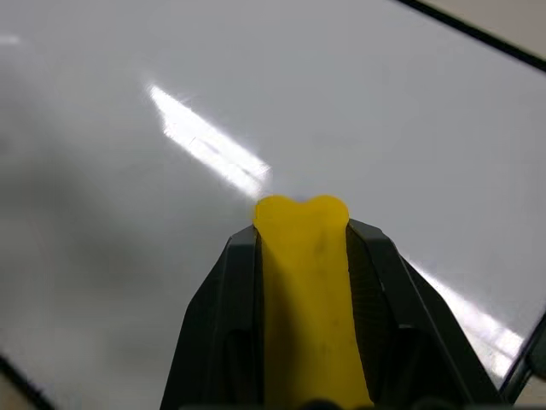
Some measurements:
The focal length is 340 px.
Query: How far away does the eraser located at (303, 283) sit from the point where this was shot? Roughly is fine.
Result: ~9 cm
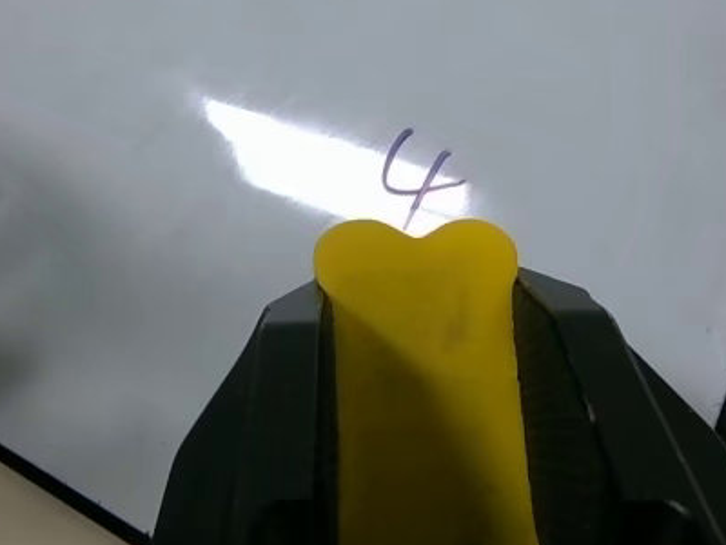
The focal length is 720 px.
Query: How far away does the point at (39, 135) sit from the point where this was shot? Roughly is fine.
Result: ~23 cm
